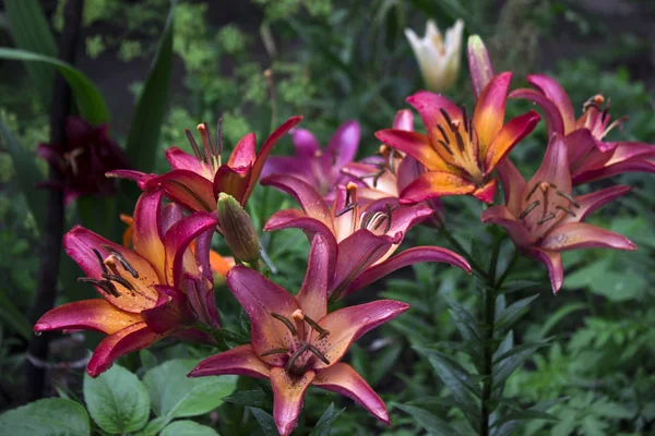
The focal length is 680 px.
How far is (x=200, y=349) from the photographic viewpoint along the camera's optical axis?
0.89 m

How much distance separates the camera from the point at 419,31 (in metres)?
2.46

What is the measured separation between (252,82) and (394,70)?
0.63 meters

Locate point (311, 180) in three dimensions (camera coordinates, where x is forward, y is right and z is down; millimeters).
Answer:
(1089, -25, -60)

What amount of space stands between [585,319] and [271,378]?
0.83 m

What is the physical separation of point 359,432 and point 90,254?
63 centimetres

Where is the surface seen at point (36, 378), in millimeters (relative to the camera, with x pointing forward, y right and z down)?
(1001, -427, 237)

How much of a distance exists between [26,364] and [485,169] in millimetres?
751

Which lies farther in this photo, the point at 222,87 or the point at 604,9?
the point at 604,9

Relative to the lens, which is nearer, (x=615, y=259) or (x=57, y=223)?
(x=57, y=223)

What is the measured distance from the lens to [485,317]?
74 cm

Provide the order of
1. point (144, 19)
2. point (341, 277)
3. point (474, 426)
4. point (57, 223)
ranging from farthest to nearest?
point (144, 19), point (57, 223), point (474, 426), point (341, 277)

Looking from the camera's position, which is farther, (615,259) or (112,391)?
(615,259)

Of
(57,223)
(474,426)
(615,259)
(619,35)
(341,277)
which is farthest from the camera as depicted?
(619,35)

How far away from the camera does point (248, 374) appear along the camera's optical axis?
0.51 m

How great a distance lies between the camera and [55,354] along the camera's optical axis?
118 cm

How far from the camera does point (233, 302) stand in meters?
1.02

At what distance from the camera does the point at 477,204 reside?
135cm

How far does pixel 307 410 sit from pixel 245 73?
86cm

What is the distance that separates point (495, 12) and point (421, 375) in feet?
8.33

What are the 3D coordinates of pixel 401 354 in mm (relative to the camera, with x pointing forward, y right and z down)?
(1472, 159, 296)

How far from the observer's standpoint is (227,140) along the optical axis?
1.41 meters

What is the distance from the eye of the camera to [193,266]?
22.8 inches
